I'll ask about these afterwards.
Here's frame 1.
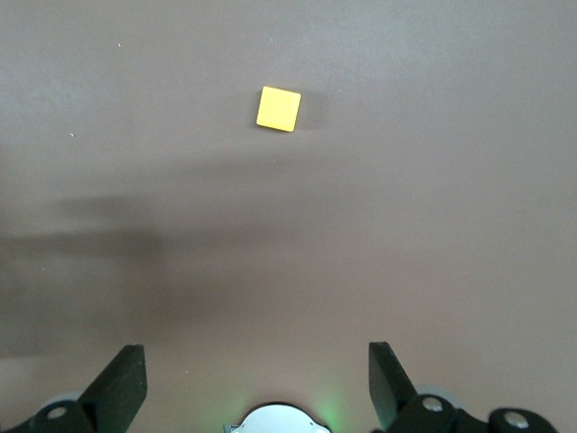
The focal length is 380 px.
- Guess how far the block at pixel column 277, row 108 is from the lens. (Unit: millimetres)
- 497 mm
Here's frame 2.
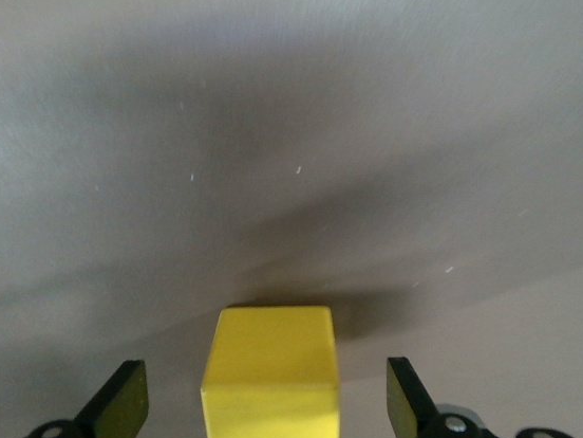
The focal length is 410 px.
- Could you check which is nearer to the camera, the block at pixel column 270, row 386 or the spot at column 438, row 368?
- the block at pixel column 270, row 386
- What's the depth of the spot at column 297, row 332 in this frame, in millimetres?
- 175 mm
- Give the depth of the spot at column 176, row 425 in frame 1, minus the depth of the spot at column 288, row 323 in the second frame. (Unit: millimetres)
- 539 mm
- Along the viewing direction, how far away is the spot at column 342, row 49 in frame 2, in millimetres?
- 150 mm
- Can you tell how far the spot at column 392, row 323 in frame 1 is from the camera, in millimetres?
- 636 mm
